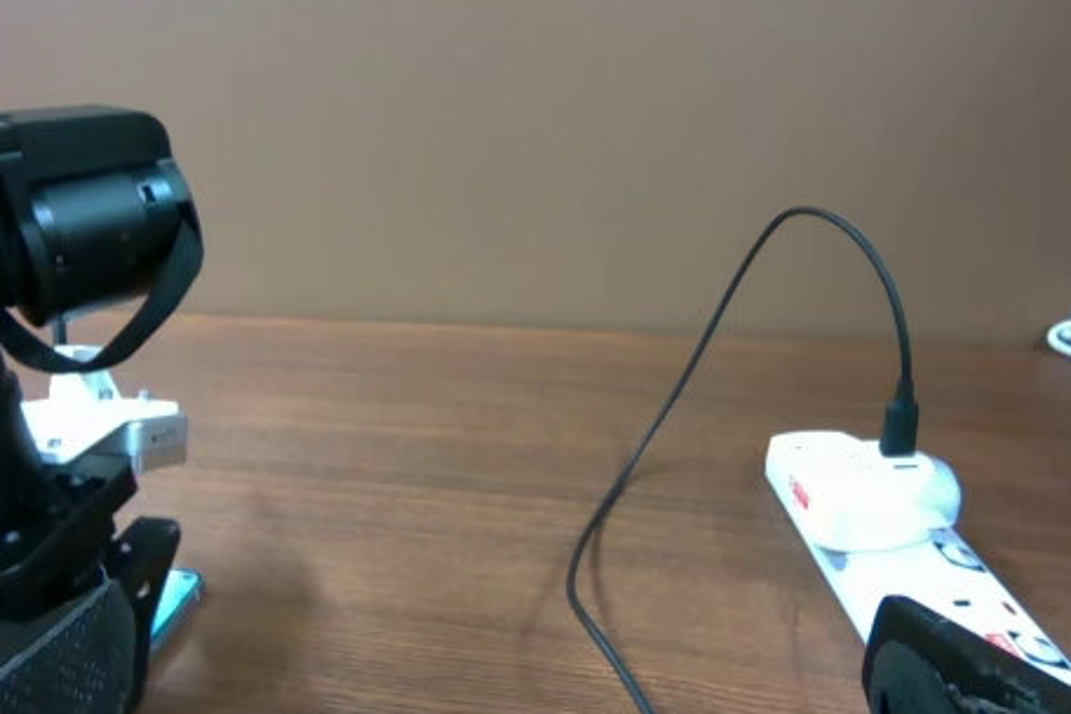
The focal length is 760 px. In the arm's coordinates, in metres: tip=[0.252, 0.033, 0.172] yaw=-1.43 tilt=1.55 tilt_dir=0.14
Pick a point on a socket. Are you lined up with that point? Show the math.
Socket: pixel (931, 546)
Where the gripper would land if lowered vertically: below the image
Offset right in the image: about 0.191 m
Offset up in the image: about 0.202 m
Image right, in the arm's axes = (cos(yaw), sin(yaw)) = (cos(-1.43), sin(-1.43)) = (0.140, -0.990)
Image up, in the arm's axes = (-sin(yaw), cos(yaw)) = (0.990, 0.140)
Move = offset right * image right + offset up * image up = 0.191 * (0.140, -0.990) + 0.202 * (0.990, 0.140) = (0.227, -0.161) m
Target = tip + move = (0.252, 0.033) + (0.227, -0.161) = (0.479, -0.128) m
Distance to move = sqrt(0.227^2 + (-0.161)^2) = 0.278 m
Lined up (within 0.02 m)? 0.278 >= 0.02, so no
